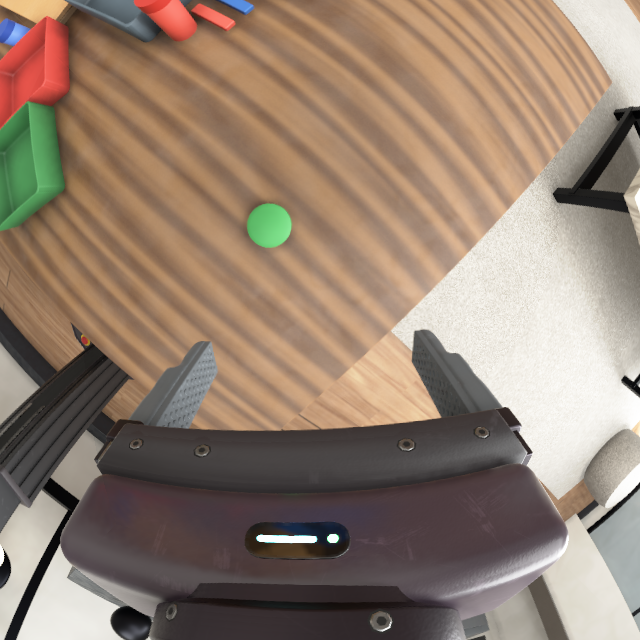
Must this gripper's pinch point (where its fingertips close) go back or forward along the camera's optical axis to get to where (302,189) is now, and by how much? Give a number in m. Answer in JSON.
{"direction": "forward", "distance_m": 0.112}

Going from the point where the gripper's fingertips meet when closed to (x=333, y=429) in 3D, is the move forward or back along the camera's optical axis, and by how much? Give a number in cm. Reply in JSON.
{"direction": "back", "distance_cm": 8.9}

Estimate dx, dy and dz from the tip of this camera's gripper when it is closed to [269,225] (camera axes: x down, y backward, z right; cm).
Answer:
(-10.9, -11.7, -4.5)

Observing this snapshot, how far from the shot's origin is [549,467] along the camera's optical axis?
64.05 inches

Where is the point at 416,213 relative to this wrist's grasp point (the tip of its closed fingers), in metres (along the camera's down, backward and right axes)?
(-0.126, -0.122, 0.103)

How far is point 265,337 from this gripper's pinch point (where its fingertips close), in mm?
180

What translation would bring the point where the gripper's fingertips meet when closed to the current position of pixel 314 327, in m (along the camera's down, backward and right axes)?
(-0.009, -0.167, -0.002)

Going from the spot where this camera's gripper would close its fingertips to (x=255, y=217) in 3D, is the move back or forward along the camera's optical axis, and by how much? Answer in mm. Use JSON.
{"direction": "forward", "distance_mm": 114}

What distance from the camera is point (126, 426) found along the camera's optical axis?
0.073 m

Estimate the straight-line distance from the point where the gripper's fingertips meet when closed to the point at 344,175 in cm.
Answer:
19.3

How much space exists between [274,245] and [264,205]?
41mm

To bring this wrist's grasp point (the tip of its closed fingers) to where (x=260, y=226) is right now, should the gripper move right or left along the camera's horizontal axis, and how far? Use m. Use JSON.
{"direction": "left", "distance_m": 0.054}

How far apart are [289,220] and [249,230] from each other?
0.041m

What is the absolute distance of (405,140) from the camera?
256mm

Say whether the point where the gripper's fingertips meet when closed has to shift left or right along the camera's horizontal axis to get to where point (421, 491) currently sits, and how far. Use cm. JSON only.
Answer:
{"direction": "right", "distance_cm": 2.5}

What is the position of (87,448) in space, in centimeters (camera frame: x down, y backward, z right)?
(70.0, -119.5, -126.6)

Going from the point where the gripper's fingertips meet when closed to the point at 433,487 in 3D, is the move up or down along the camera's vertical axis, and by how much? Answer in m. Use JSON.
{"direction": "down", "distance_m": 0.017}

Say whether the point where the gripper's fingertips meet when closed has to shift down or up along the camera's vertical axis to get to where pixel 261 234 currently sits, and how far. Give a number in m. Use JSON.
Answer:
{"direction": "up", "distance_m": 0.101}

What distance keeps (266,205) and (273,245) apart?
0.133 ft

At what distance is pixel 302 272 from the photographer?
0.307 meters
